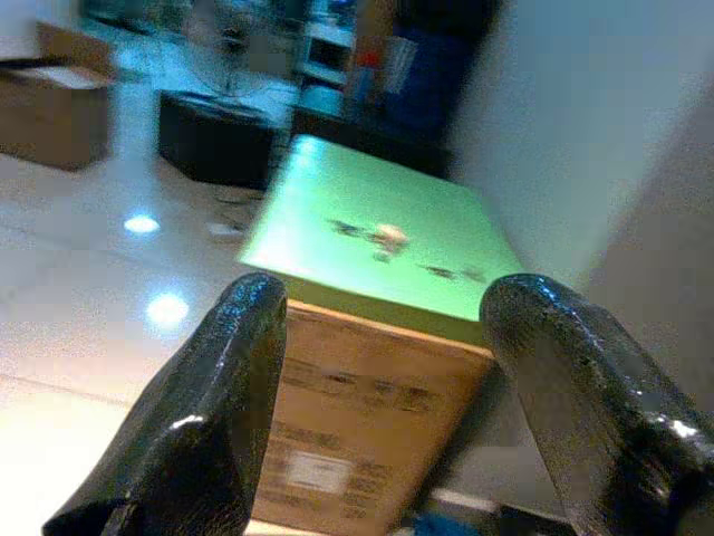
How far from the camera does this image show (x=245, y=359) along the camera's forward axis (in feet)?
0.228

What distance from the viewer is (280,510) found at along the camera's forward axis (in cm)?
79.5

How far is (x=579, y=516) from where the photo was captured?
7.1 cm

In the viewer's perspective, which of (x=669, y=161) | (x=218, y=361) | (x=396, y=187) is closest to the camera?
(x=218, y=361)

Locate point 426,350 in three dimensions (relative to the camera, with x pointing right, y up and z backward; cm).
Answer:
(9.2, -11.3, -59.7)

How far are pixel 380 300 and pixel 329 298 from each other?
0.213 feet

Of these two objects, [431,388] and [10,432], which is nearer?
[431,388]

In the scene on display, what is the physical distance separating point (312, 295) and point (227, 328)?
49.5cm

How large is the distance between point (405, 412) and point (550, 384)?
0.614 m

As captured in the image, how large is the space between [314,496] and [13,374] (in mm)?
667

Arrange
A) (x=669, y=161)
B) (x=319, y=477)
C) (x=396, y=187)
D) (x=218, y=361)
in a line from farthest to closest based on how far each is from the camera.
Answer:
1. (x=396, y=187)
2. (x=319, y=477)
3. (x=669, y=161)
4. (x=218, y=361)

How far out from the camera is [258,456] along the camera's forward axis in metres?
0.076

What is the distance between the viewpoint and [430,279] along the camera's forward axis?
637 mm

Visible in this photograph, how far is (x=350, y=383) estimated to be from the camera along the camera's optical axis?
628 millimetres

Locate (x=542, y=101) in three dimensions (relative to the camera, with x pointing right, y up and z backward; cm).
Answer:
(36.1, 32.0, -87.2)

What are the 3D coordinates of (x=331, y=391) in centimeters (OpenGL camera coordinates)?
(-3.6, -17.9, -63.6)

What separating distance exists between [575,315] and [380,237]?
2.019ft

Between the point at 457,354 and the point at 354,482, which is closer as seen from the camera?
the point at 457,354

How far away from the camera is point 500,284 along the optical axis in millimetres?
100

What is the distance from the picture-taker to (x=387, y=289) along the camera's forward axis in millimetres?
579

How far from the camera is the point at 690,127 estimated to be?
51.4 centimetres

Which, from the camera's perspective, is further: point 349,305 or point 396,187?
point 396,187
